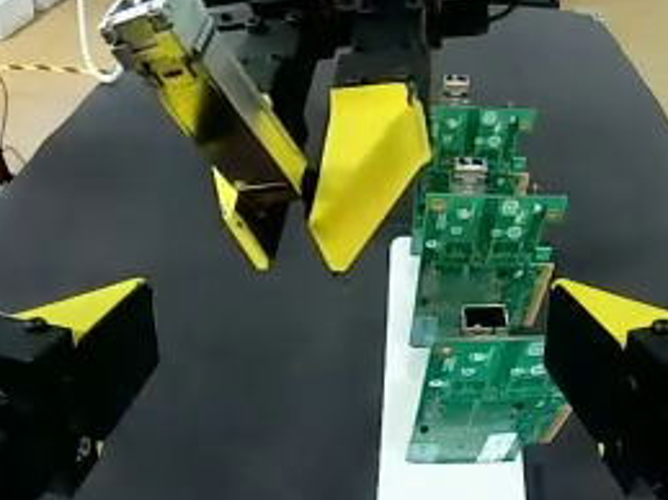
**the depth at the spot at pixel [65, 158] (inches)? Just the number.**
19.8

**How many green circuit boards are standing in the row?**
There are three green circuit boards.

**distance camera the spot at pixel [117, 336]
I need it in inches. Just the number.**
4.1

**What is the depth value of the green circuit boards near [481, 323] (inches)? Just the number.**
7.5

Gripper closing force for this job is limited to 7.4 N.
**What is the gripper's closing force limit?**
7.4 N

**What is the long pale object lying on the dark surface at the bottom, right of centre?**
A white strip or rack

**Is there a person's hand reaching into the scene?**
No, no hand is visible.

